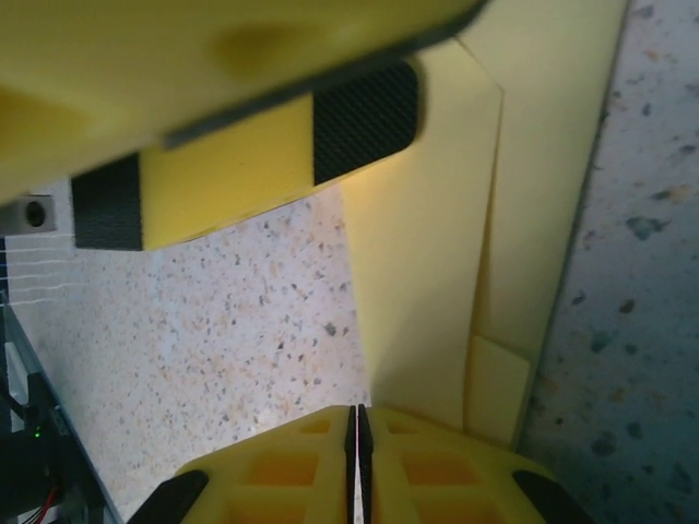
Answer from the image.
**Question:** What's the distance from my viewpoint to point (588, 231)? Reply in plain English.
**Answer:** Measured from the camera, point (588, 231) is 2.6 inches away.

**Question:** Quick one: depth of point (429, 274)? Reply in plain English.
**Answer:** In this image, the depth of point (429, 274) is roughly 3.3 inches.

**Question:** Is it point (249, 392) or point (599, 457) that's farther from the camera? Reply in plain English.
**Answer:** Of point (249, 392) and point (599, 457), the more remote from the camera is point (249, 392).

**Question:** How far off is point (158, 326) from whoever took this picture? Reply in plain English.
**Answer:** Point (158, 326) appears at a camera distance of 7.5 inches.

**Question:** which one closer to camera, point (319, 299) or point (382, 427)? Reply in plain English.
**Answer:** In the depth comparison of point (319, 299) and point (382, 427), the closer one is point (382, 427).

